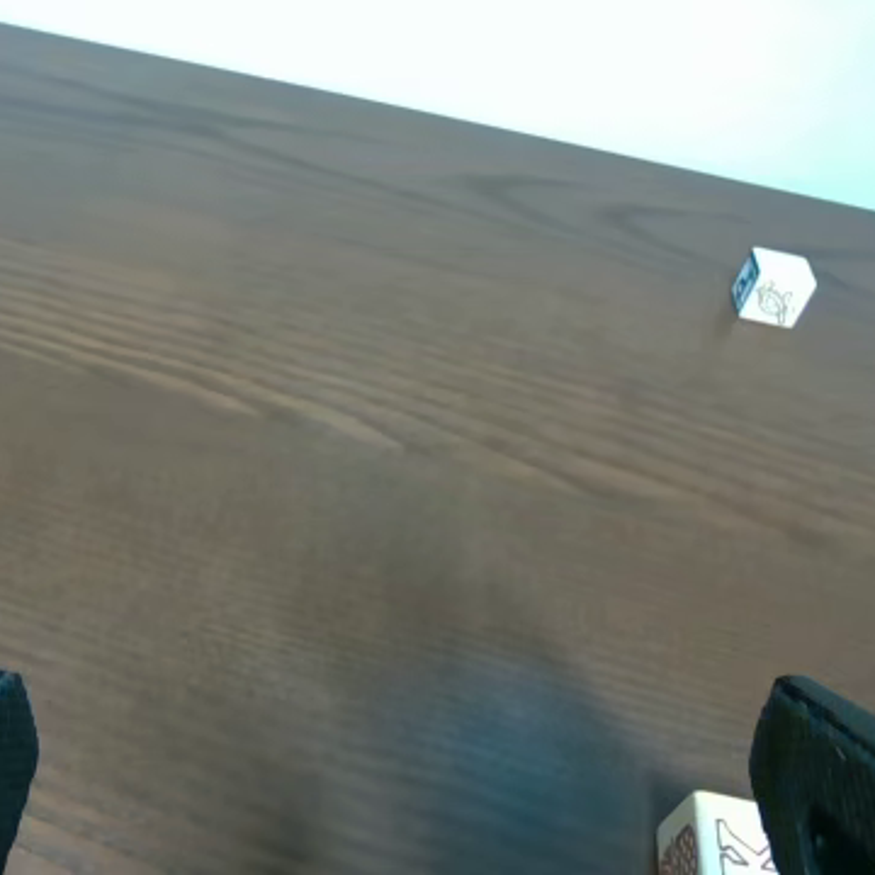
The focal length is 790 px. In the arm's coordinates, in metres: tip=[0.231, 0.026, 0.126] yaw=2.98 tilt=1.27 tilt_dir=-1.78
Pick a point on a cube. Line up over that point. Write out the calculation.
Cube: pixel (713, 842)
Where the gripper would land: below the picture
Gap right in the picture ≈ 0.100 m
Gap up in the picture ≈ 0.028 m
Picture right, in the arm's axes = (cos(yaw), sin(yaw)) = (cos(2.98), sin(2.98)) = (-0.987, 0.161)
Picture up, in the arm's axes = (-sin(yaw), cos(yaw)) = (-0.161, -0.987)
Move = gap right · picture right + gap up · picture up = 0.100 · (-0.987, 0.161) + 0.028 · (-0.161, -0.987) = (-0.103, -0.012) m
Goal = tip + move = (0.231, 0.026) + (-0.103, -0.012) = (0.128, 0.014) m
Length of the move = √((-0.103)² + (-0.012)²) = 0.104 m
Already lined up (within 0.02 m)? 0.104 ≥ 0.02, so no
